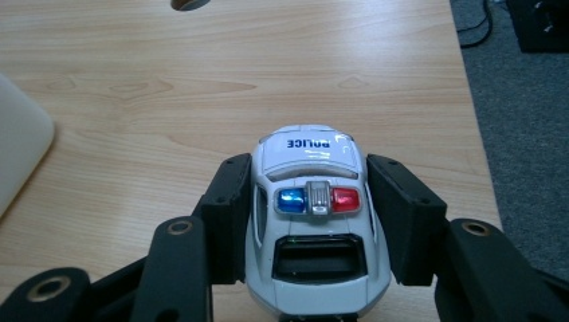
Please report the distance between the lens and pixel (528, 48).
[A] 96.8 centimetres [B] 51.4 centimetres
[A] 96.8 centimetres

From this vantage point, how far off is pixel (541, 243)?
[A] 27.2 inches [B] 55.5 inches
[A] 27.2 inches

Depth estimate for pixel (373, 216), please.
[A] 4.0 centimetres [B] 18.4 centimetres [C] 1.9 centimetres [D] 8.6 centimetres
[D] 8.6 centimetres

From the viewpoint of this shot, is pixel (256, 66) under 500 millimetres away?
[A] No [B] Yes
[B] Yes

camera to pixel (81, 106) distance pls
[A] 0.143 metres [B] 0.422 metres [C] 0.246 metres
[C] 0.246 metres

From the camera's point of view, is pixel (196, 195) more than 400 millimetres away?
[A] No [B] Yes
[A] No

